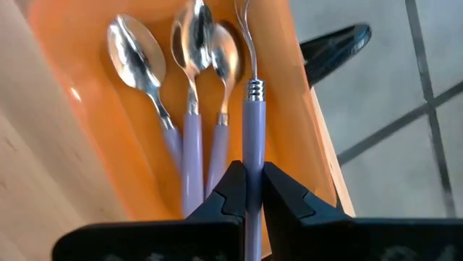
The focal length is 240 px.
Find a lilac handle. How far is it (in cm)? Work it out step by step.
Location: (192, 167)
Endpoints: (182, 165), (202, 165)
Span in pixels = 202 - 182 = 20 px
Actual span ≈ 1.5 cm
Depth = focal length × actual span / span in pixels = 240 × 1.5 / 20 = 18.0 cm
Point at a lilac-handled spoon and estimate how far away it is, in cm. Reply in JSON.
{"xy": [227, 59], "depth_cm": 17.9}
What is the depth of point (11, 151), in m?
0.165
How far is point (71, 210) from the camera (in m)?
0.181
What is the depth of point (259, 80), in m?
0.099
